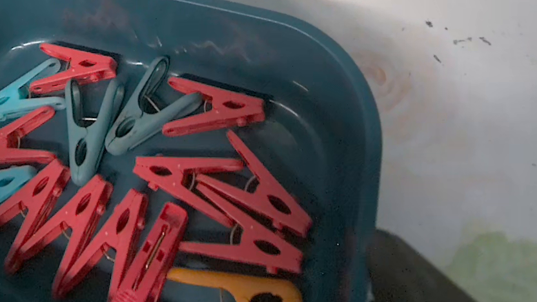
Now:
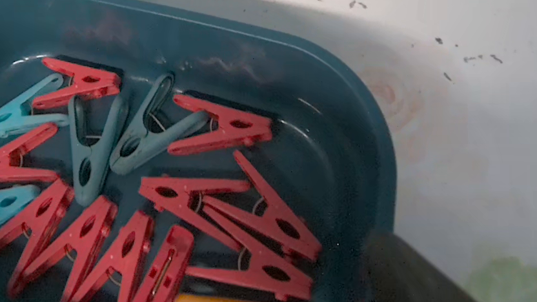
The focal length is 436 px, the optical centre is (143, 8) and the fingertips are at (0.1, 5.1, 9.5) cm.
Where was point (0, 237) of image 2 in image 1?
out of view
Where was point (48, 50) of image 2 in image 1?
[46, 36]
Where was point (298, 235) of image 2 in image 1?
[289, 210]
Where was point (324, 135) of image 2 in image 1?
[316, 116]
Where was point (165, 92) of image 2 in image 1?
[160, 75]
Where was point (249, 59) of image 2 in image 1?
[243, 42]
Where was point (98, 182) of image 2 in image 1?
[94, 162]
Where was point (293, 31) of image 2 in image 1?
[287, 13]
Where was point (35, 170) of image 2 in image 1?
[32, 151]
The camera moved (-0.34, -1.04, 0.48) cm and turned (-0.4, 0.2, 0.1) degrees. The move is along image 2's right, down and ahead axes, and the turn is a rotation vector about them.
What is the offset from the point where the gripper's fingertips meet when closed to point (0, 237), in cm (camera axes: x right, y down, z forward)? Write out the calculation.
Match in image 1: out of view, so can't triangulate
Estimated depth ≈ 23.9 cm
Right of the camera ≈ -7.9 cm
Down from the camera ≈ 11.7 cm
Offset = (right, down, depth) − fingertips = (-7.9, 11.7, 23.9) − (0.1, 5.1, 9.5) = (-8.0, 6.6, 14.4) cm
Between the fingers? no
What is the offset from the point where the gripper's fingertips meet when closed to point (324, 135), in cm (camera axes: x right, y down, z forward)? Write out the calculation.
Match in image 1: (316, 116)
Lens distortion: small, but non-square pixels can throw off triangulation
Estimated depth ≈ 22.8 cm
Right of the camera ≈ 9.5 cm
Down from the camera ≈ 6.2 cm
Offset = (right, down, depth) − fingertips = (9.5, 6.2, 22.8) − (0.1, 5.1, 9.5) = (9.4, 1.1, 13.3) cm
Between the fingers? no
